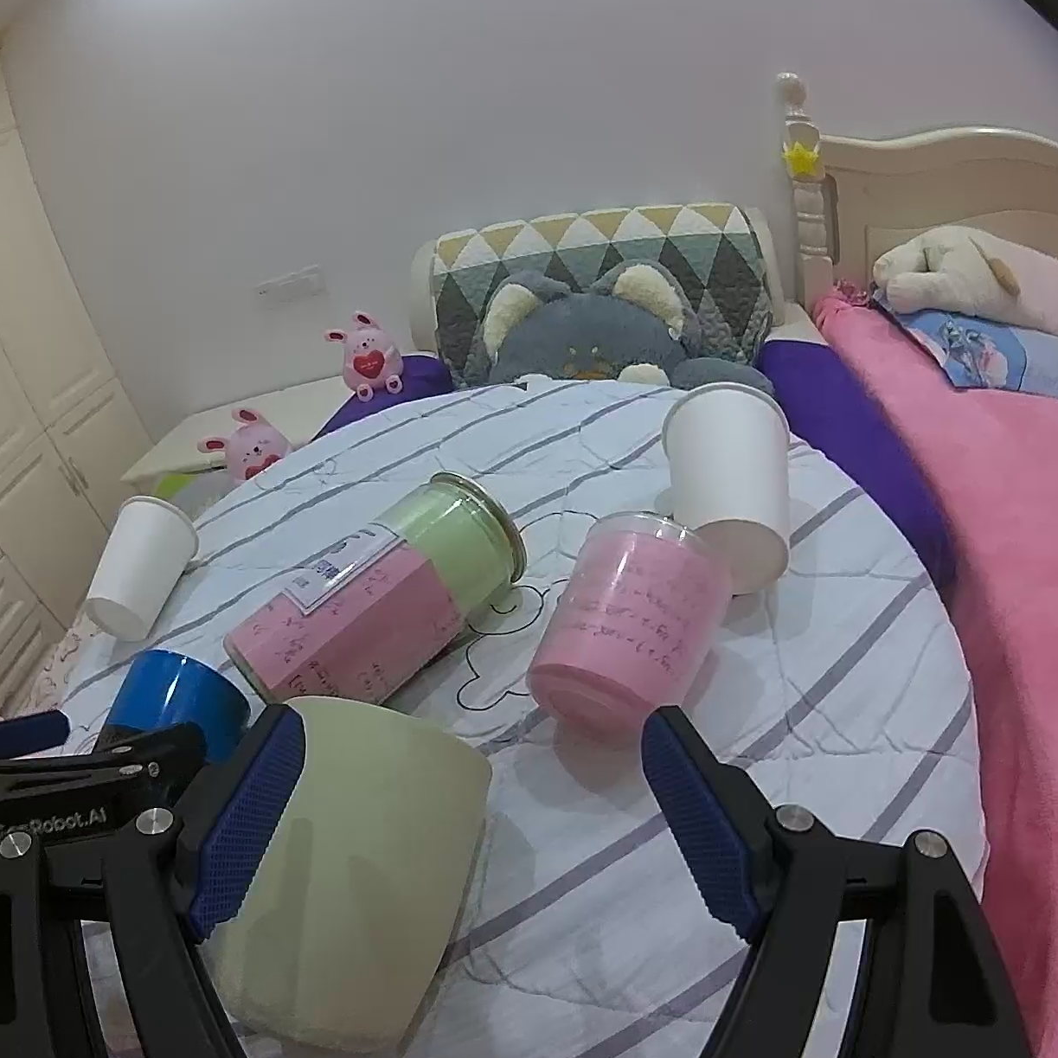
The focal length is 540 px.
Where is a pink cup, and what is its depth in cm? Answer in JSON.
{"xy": [626, 644], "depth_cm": 16.8}
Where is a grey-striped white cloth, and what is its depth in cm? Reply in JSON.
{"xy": [588, 971], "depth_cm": 13.3}
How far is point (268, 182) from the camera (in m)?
1.033
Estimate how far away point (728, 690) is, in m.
0.197
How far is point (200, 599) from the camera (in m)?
0.344
